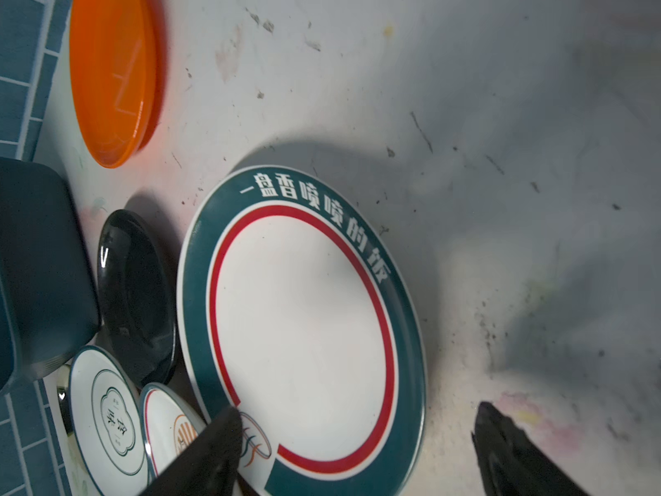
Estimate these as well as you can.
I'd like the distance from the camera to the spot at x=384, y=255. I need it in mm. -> Somewhere near 106 millimetres.
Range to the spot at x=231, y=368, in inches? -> That's 7.8 inches.
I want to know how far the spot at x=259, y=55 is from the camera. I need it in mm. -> Around 168 millimetres.
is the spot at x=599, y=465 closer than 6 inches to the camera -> yes
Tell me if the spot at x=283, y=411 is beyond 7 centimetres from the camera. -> yes
